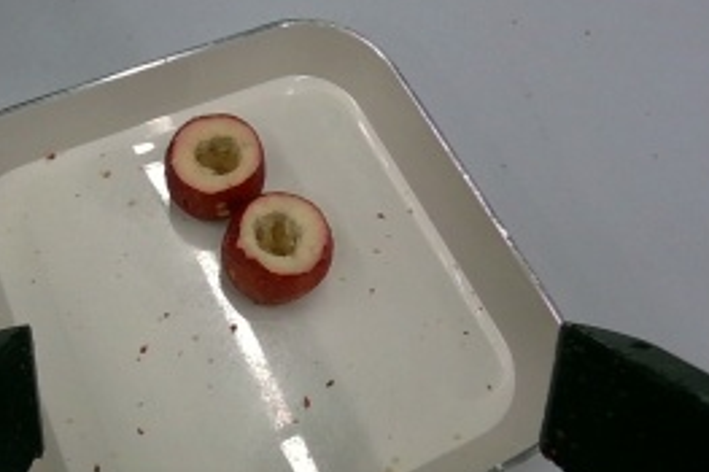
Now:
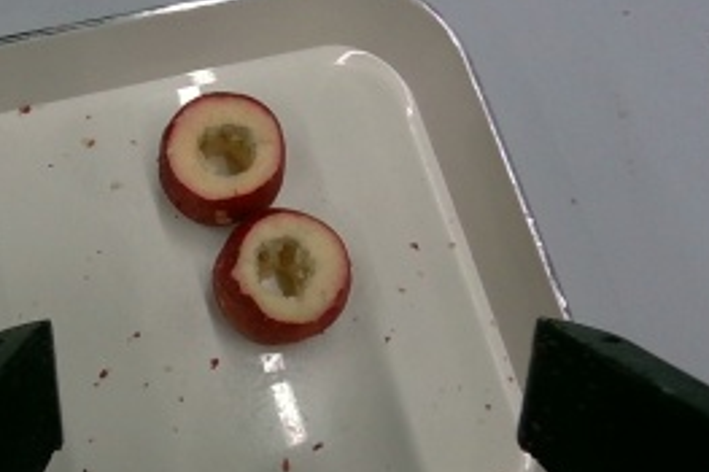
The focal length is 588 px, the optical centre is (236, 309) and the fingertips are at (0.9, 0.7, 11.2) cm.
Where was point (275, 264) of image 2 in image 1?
[269, 240]
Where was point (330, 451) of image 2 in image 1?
[341, 386]
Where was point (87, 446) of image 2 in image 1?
[138, 410]
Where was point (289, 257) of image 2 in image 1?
[280, 232]
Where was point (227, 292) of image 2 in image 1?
[235, 261]
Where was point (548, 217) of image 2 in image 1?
[481, 173]
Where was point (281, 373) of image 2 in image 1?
[289, 329]
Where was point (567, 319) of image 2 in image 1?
[511, 246]
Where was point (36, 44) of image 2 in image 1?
[55, 103]
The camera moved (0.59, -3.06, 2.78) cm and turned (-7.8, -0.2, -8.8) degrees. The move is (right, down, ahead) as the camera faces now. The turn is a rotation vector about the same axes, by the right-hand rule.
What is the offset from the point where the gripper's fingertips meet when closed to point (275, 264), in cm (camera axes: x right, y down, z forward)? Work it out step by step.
Same point in image 1: (269, 240)
Lens distortion: small
Corrected for the turn = (269, 240) rotated by (7.8, 0.2, 8.8) degrees = (289, 164)
Parallax in y = 164 − 264 = -100 px
Pixels from centre = 164 − 309 = -145 px
Depth = (focal length × move down − pixels from centre × move ahead) / parallax = (588 × (-3.06) − (-145) × 2.78) / (-100) = (-1799.28 − (-403.1)) / (-100) = -1396.18 / (-100) = 14.0 cm
Right of the camera = (x − centre x) × depth / focal length = (275 − 236) × 14.0 / 588 = 0.9 cm
Down from the camera = (y − centre y) × depth / focal length = (264 − 309) × 14.0 / 588 = -1.1 cm
Offset = (right, down, depth) − fingertips = (0.9, -1.1, 14.0) − (0.9, 0.7, 11.2) = (0.0, -1.8, 2.8) cm
Would the fingertips close on that exact spot? no
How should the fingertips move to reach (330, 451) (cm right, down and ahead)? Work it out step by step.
Same point in image 1: (341, 386)
Lens distortion: small
Corrected for the turn = (341, 386) rotated by (7.8, 0.2, 8.8) degrees = (335, 321)
Parallax in y = 321 − 451 = -130 px
Pixels from centre = 321 − 309 = 12 px
Depth = (focal length × move down − pixels from centre × move ahead) / parallax = (588 × (-3.06) − 12 × 2.78) / (-130) = (-1799.28 − 33.36) / (-130) = -1832.64 / (-130) = 14.1 cm
Right of the camera = (x − centre x) × depth / focal length = (330 − 236) × 14.1 / 588 = 2.3 cm
Down from the camera = (y − centre y) × depth / focal length = (451 − 309) × 14.1 / 588 = 3.4 cm
Offset = (right, down, depth) − fingertips = (2.3, 3.4, 14.1) − (0.9, 0.7, 11.2) = (1.4, 2.7, 2.9) cm
Would the fingertips close on that exact spot? no
